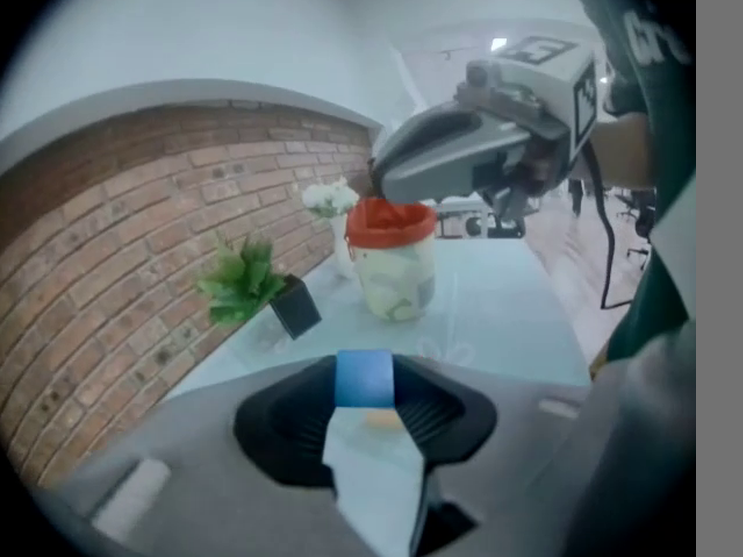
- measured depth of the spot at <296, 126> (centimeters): 61
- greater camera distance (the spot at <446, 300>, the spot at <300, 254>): spot at <300, 254>
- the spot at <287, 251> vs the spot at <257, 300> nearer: spot at <257, 300>
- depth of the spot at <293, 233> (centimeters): 68
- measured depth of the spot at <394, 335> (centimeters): 35
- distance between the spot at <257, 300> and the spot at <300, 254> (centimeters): 48
